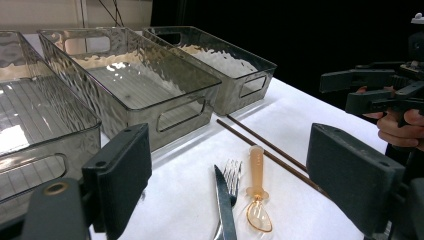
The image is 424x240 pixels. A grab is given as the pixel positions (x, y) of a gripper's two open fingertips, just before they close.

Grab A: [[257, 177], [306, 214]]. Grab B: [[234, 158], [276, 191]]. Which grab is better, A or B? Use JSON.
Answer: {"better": "B", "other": "finger_hits_object"}

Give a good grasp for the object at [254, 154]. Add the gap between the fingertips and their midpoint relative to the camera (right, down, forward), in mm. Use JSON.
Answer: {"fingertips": [[242, 174], [269, 179]], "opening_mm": 37, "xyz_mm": [57, 73, 281]}

